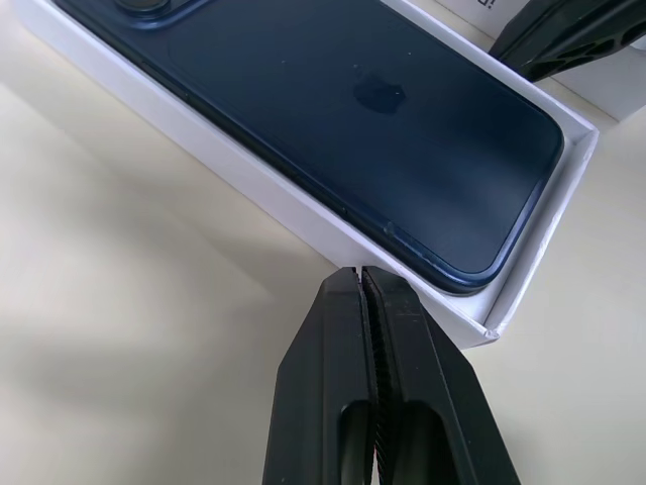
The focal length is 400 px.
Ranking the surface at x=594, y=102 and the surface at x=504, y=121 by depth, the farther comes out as the surface at x=594, y=102.
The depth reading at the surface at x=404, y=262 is ten centimetres.
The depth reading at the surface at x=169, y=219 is twelve centimetres.
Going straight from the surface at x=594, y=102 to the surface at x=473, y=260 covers thirteen centimetres.
